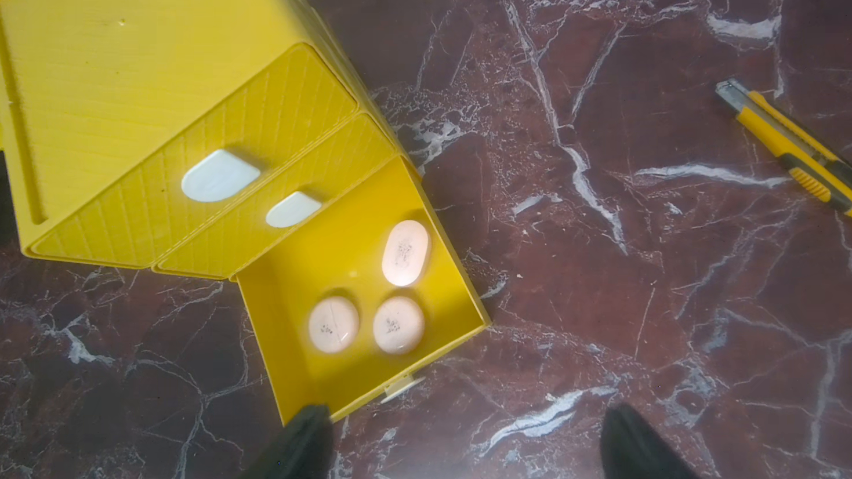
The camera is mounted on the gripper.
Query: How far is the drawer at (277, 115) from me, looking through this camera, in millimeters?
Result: 239 millimeters
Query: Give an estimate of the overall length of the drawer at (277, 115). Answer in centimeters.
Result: 18.4 centimeters
